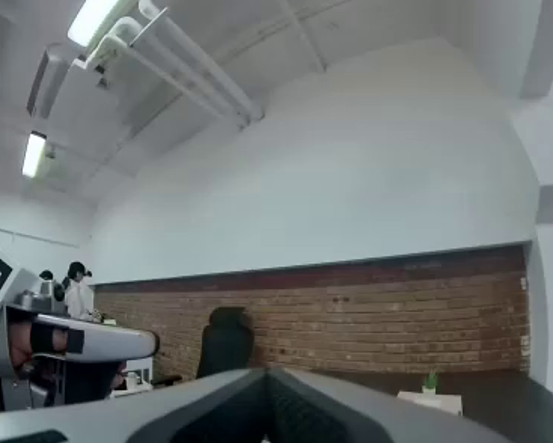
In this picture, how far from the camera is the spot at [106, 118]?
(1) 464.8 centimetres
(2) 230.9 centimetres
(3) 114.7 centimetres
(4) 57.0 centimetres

(2)

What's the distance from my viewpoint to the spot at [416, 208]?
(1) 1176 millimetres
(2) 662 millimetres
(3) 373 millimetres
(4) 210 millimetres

(1)

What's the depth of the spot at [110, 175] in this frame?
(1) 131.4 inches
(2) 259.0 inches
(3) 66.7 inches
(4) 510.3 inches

(1)

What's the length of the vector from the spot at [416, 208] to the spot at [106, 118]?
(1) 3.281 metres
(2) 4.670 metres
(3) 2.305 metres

(1)

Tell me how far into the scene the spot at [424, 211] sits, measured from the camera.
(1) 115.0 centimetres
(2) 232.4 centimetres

(1)

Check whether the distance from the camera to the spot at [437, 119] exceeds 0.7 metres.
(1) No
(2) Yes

(2)

